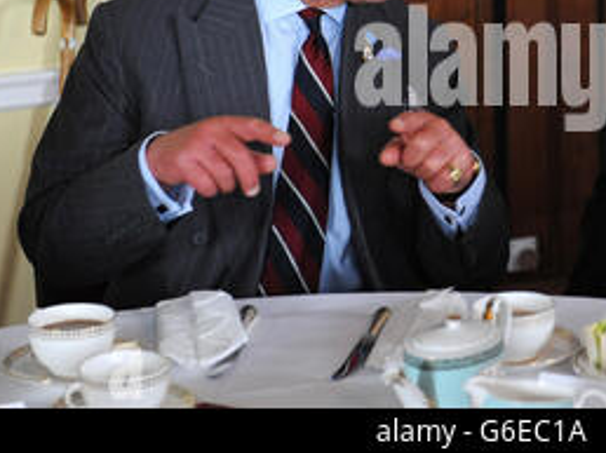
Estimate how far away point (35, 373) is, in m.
1.80
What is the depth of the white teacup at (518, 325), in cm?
179.4
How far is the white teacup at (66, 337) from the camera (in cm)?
175.5
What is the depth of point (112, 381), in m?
1.61
